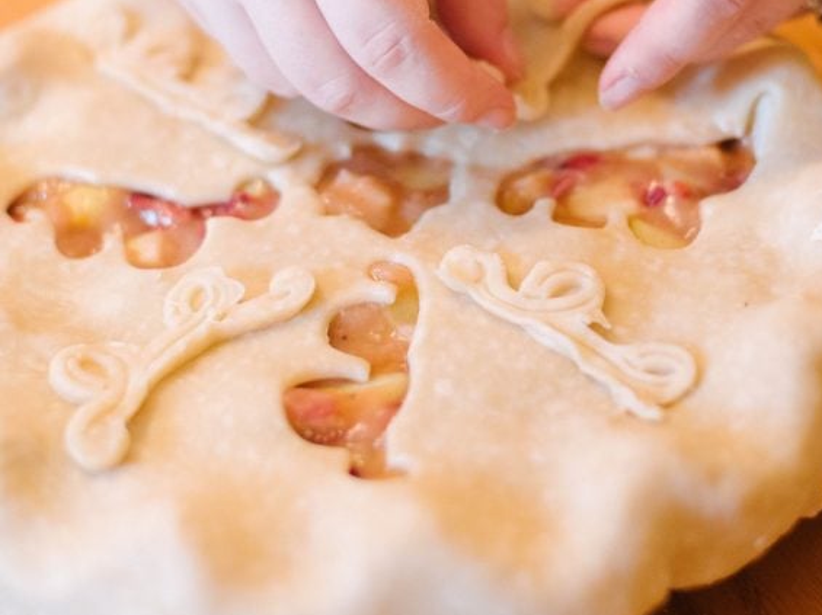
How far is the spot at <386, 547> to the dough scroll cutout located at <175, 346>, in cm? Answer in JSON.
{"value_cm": 8.7}

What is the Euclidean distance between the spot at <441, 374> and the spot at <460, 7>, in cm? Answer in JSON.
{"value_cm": 12.2}

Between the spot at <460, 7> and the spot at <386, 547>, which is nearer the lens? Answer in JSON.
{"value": "spot at <386, 547>"}

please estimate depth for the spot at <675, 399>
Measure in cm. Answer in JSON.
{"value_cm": 55.6}

